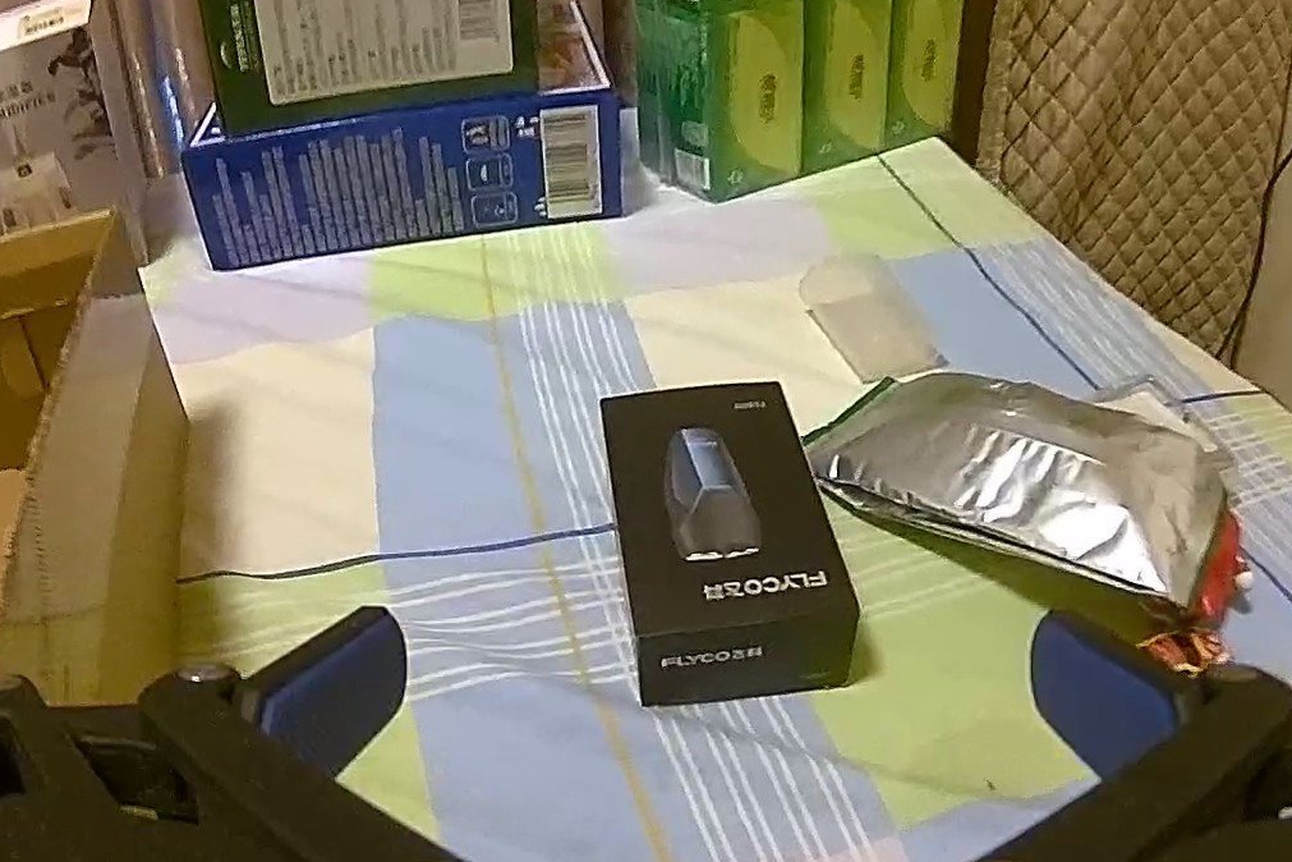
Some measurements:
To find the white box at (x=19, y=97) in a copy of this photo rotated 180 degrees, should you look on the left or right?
right
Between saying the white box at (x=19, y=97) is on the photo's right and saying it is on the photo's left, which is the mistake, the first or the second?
the first
